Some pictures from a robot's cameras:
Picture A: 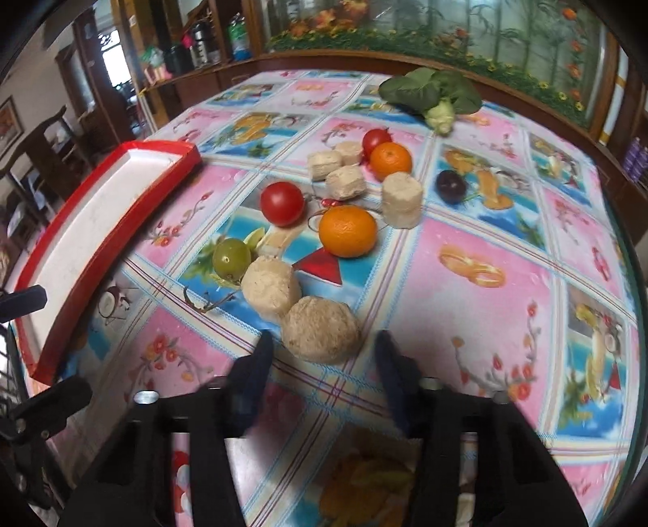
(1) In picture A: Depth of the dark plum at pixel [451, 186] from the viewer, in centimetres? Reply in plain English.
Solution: Somewhere near 16.7 centimeters.
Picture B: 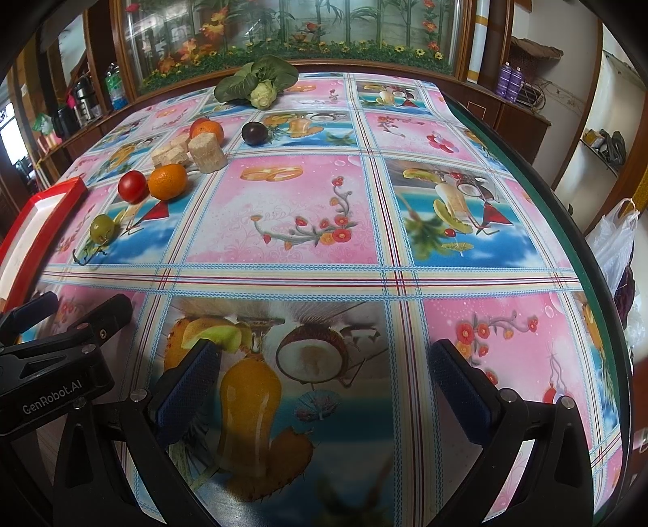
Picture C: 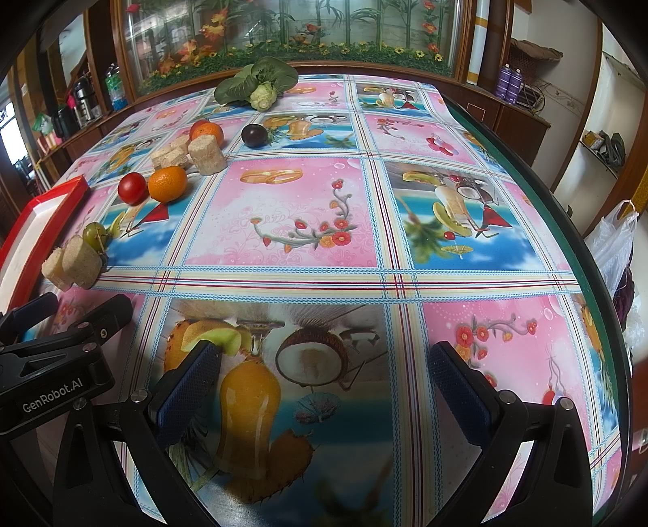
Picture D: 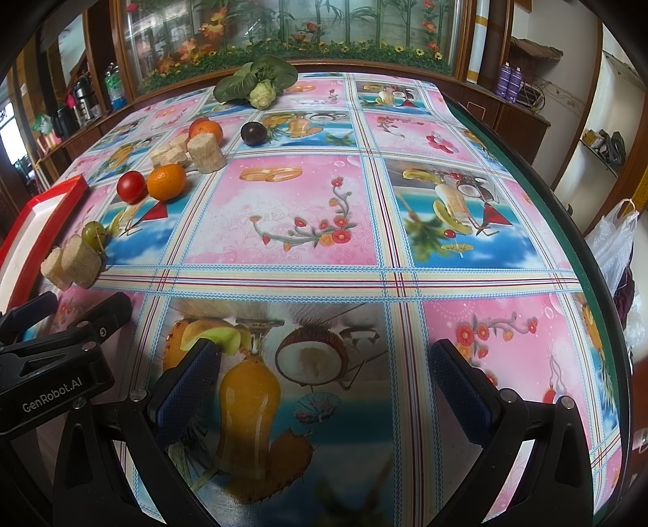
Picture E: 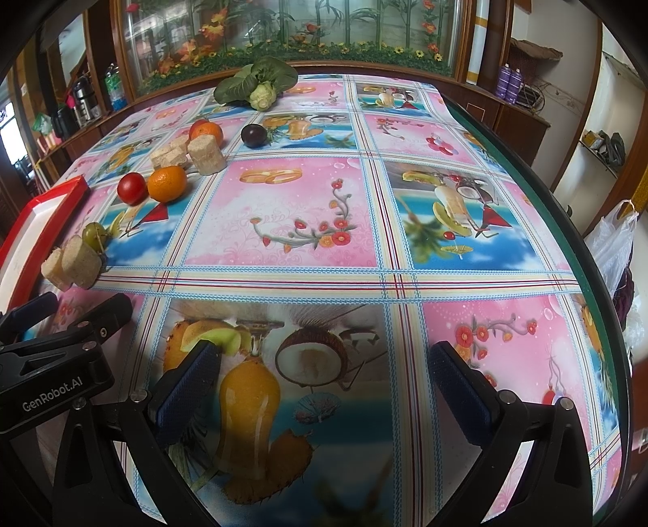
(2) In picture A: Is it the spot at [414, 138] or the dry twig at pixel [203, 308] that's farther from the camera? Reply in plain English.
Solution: The spot at [414, 138] sits farther back.
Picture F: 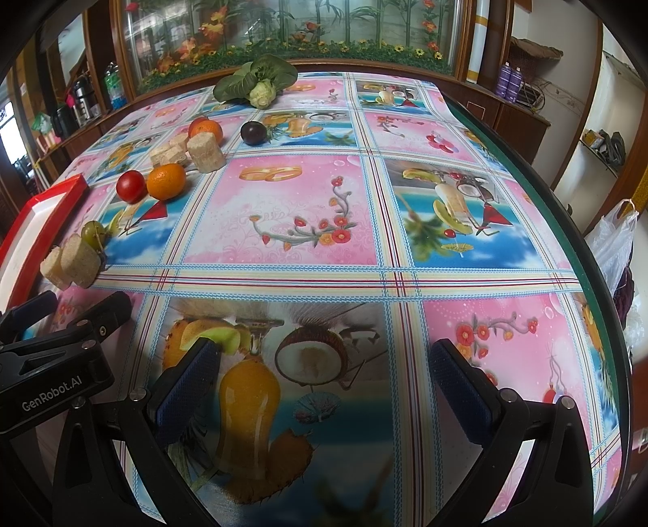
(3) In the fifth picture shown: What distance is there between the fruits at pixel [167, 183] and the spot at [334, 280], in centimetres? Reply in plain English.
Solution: ~15.1 centimeters
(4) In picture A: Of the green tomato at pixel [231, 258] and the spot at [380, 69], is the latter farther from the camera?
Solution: Yes
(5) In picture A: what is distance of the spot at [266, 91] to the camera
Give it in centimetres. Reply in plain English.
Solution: Its depth is about 37.6 centimeters.
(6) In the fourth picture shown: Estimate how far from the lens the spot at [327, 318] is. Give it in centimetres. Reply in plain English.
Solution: It's roughly 12.1 centimeters from the lens.
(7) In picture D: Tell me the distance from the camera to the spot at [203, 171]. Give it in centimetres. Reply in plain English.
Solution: 19.8 centimeters.
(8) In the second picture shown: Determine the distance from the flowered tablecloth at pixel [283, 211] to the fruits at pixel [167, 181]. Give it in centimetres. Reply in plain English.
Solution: Best guess: 10.0 centimeters.
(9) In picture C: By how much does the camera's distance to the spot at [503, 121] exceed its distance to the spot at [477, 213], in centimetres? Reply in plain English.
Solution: Estimated 65.0 centimeters.
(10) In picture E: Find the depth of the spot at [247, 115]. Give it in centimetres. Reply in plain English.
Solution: About 30.5 centimeters.
